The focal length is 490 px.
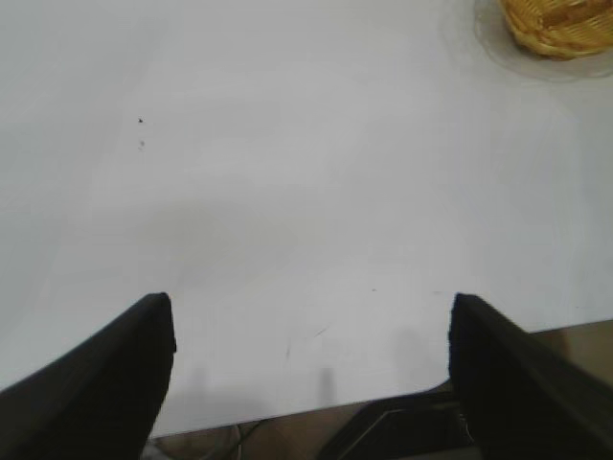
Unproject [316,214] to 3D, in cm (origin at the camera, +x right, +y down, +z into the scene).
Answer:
(0.3, -0.2, 35.0)

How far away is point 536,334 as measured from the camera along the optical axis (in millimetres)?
328

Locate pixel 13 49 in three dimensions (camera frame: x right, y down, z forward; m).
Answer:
(-0.235, -0.132, 0.393)

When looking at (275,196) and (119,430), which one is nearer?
(119,430)

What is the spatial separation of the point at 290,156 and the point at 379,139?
68 millimetres

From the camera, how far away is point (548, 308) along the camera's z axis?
0.330 meters

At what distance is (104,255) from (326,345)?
0.161 metres

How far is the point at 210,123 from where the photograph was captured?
0.374 metres

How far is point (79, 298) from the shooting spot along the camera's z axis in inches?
12.82

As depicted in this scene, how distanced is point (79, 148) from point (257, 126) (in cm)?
13.1

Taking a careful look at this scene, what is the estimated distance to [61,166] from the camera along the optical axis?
0.359 m

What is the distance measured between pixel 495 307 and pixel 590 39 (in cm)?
22.6

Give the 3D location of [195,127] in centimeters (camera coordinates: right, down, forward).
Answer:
(-8.8, -6.7, 37.2)

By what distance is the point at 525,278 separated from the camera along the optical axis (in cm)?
33.7

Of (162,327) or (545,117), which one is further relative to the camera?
(545,117)

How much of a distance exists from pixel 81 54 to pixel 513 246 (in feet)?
1.173

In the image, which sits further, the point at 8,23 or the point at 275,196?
the point at 8,23

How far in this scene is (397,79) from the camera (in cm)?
39.1

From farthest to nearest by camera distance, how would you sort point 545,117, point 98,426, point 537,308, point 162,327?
point 545,117, point 537,308, point 162,327, point 98,426

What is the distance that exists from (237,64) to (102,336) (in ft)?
1.081

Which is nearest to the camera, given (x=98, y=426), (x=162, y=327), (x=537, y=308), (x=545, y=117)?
(x=98, y=426)

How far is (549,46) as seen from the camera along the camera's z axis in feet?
1.210

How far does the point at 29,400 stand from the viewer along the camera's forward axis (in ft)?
0.248
